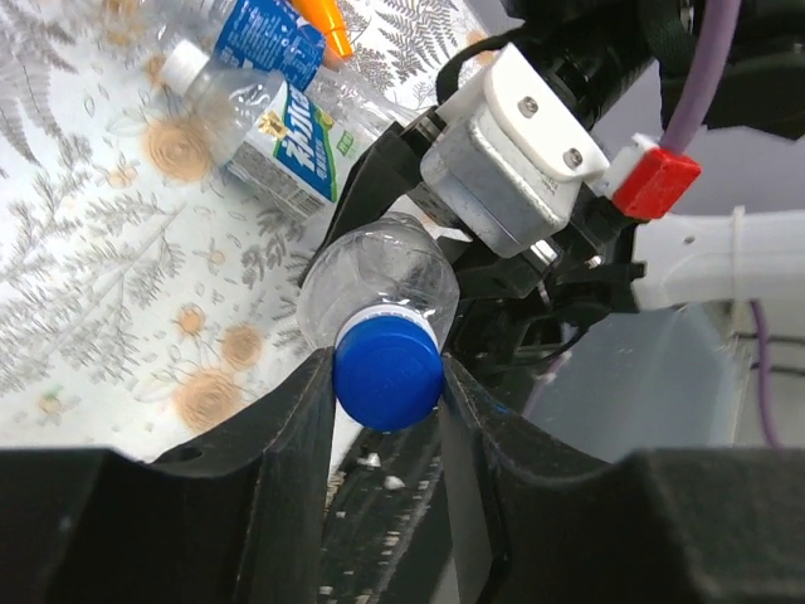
- the blue-and-white bottle label at (x=267, y=37) z-depth: 32.3 centimetres
- the white bottle cap at (x=183, y=66) → the blue-and-white bottle label at (x=267, y=37) length: 5.9 centimetres
- the blue cap at (x=390, y=374)_width: 2.9 centimetres
- length of the white bottle cap at (x=183, y=66): 3.0 centimetres
- camera-nearest of the white bottle cap at (x=183, y=66) and the blue cap at (x=390, y=374): the blue cap
